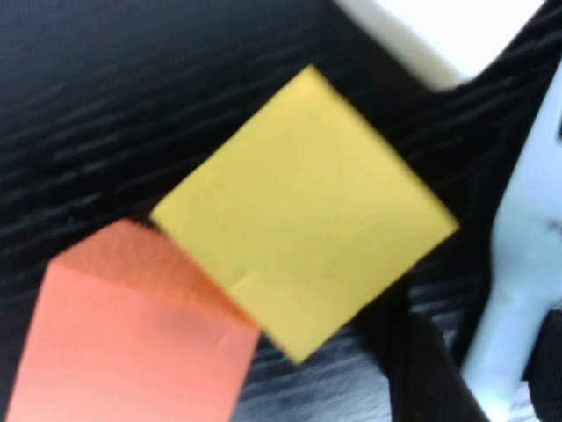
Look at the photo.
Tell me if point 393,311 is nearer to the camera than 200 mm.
yes
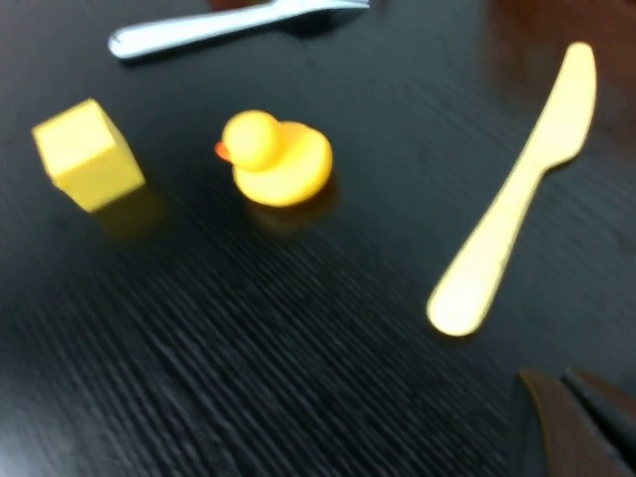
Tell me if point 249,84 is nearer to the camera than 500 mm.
yes
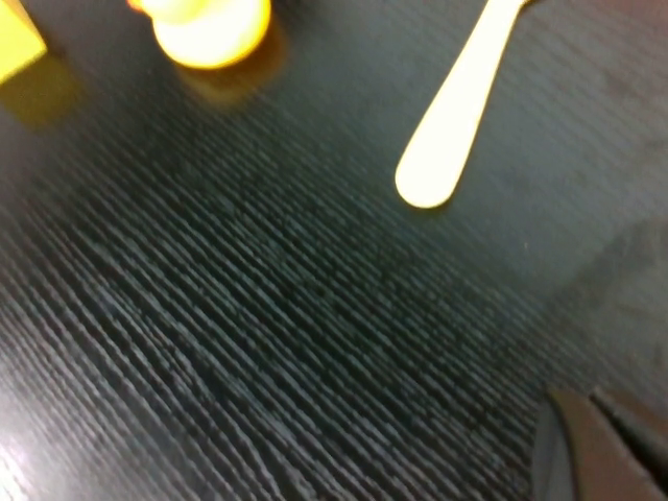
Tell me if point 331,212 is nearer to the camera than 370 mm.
yes
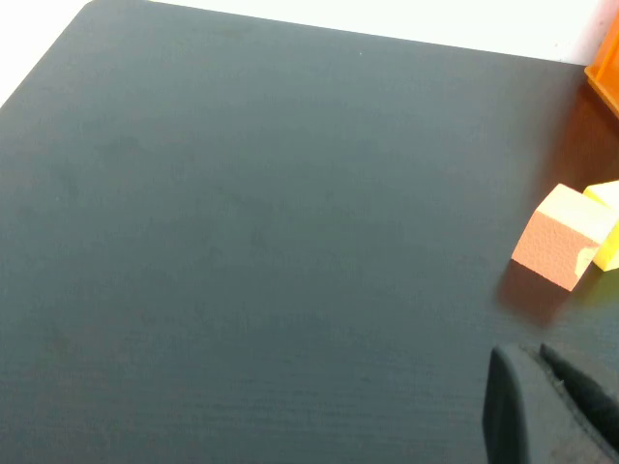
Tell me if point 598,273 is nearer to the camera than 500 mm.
yes
